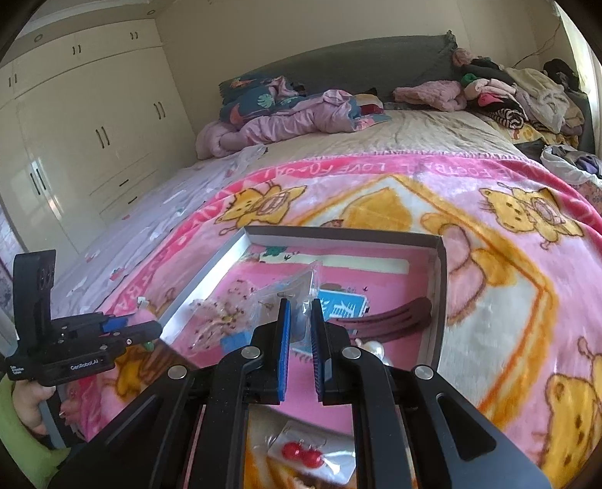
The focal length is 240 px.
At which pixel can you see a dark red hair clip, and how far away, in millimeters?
(394, 315), 211 millimeters

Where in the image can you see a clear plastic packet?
[298, 292]

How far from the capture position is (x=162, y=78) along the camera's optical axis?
191.5cm

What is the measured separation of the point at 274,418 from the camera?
0.167 metres

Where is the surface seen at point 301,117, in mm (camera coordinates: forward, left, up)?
(1149, -6, 688)

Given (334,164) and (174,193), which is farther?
(174,193)

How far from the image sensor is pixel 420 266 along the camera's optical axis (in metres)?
0.263

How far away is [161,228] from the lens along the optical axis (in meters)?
0.620

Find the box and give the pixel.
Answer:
(340, 241)

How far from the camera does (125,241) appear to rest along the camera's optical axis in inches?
26.40

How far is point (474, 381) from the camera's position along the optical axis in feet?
0.451

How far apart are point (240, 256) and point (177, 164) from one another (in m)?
2.580

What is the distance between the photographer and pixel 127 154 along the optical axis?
1.765 metres

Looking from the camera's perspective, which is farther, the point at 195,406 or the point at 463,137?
the point at 463,137

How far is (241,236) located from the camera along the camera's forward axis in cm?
38.4

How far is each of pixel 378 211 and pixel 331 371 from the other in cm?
35.8

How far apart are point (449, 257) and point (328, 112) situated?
1041mm

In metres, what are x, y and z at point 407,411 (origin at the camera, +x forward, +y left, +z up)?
(0.057, -0.035, -0.054)

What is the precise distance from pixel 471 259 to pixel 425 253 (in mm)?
69

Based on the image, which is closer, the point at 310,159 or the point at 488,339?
the point at 488,339
